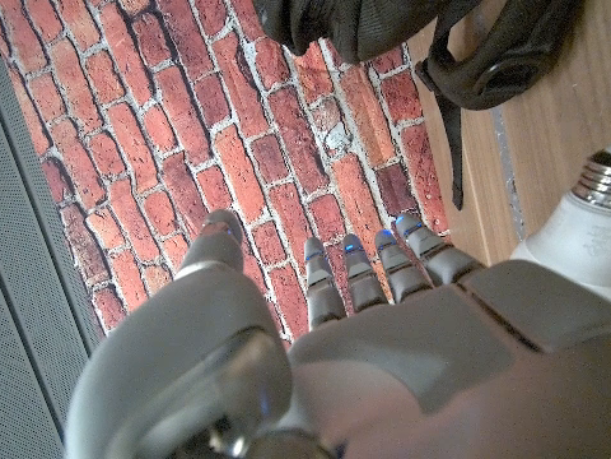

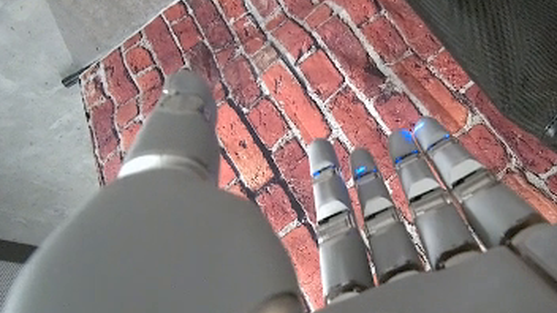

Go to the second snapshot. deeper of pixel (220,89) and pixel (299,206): pixel (220,89)
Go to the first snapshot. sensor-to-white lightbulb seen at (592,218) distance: 0.122 meters
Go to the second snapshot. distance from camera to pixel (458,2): 0.260 meters
